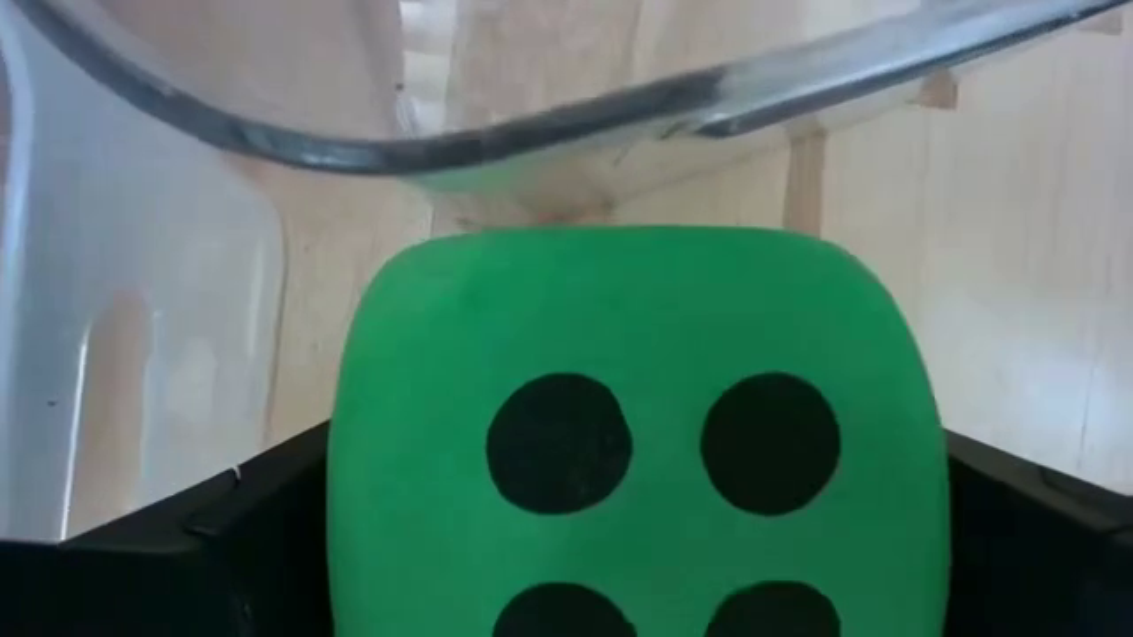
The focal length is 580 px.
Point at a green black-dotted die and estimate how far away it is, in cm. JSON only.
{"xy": [638, 407], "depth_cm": 6.9}
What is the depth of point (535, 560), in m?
0.069
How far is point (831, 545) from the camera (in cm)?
7.0
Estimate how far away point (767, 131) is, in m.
0.146
